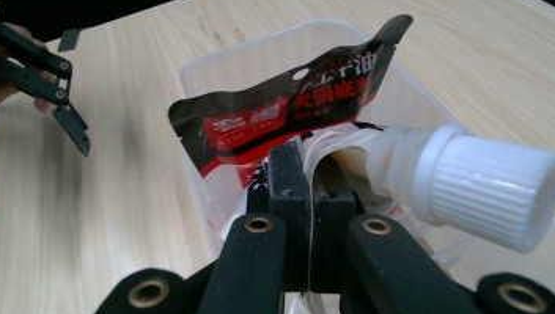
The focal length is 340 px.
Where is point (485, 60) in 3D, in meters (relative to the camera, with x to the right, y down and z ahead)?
(0.201, -0.094, 0.334)

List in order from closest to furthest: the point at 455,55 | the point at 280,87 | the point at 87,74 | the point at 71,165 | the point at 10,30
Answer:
the point at 280,87 → the point at 10,30 → the point at 71,165 → the point at 455,55 → the point at 87,74

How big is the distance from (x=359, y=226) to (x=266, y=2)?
1.385 feet

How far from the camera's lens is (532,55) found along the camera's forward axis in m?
0.331

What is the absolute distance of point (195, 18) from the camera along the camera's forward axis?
0.430m

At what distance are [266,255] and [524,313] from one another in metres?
0.039

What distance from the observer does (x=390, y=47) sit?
16.9cm

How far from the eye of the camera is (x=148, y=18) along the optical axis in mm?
442

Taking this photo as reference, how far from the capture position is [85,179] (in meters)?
0.297

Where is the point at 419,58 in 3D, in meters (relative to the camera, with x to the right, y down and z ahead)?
(0.142, -0.099, 0.344)

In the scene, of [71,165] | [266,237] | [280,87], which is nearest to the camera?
[266,237]

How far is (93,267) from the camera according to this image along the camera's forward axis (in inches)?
9.81

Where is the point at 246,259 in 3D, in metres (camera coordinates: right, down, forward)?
(-0.006, 0.018, 0.060)

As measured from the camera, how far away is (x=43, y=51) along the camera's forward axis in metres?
0.244

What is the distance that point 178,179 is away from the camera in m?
0.287

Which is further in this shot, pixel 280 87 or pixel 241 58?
pixel 241 58

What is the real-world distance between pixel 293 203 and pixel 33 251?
10.84 inches

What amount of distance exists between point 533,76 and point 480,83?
4.8 cm

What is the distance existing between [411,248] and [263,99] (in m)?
0.102

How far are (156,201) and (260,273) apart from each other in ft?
0.786

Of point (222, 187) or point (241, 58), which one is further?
point (241, 58)

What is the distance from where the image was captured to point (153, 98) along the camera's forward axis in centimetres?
34.9
